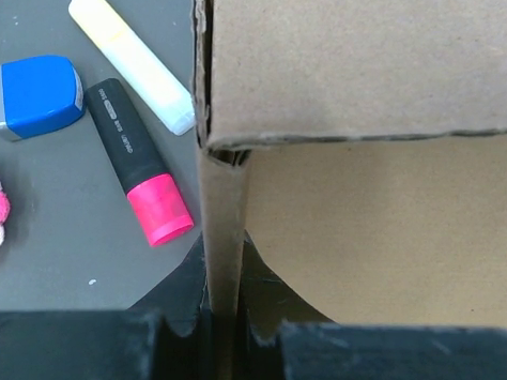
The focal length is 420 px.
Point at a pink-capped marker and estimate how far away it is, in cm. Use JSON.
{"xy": [142, 171], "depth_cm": 22.9}
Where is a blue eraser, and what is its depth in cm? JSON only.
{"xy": [35, 94], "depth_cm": 24.2}
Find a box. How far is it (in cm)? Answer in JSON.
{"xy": [378, 89], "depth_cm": 6.4}
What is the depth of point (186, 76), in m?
0.260
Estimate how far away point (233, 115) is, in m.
0.063
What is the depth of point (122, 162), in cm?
23.3
